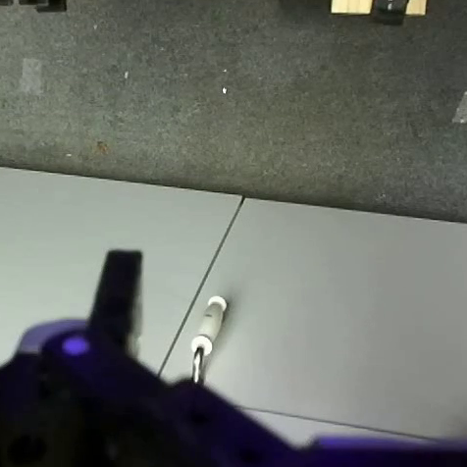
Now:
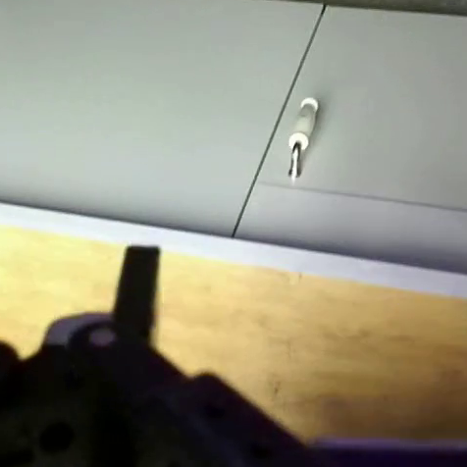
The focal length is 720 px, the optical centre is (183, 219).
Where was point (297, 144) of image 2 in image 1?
[200, 349]
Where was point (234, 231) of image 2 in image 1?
hidden
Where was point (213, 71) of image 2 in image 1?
hidden
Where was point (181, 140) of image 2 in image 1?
hidden
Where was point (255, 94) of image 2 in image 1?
[162, 289]
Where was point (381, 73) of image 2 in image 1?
[295, 269]
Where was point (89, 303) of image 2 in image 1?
out of view
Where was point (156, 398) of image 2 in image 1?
on the gripper
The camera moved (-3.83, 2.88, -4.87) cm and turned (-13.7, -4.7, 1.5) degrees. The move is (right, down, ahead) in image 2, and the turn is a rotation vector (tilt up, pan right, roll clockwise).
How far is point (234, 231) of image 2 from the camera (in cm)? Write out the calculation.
Same point in image 1: hidden, so can't triangulate
Depth by eye ~ 52.7 cm
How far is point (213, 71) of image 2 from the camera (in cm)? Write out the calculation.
Same point in image 1: hidden, so can't triangulate
Depth by eye ~ 80.3 cm
